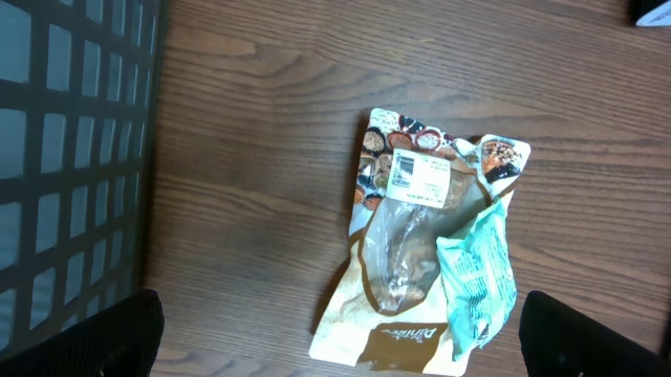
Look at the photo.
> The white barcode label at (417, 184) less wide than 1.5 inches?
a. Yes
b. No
b
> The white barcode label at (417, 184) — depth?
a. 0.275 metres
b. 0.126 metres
a
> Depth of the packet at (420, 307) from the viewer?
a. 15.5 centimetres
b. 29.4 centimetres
b
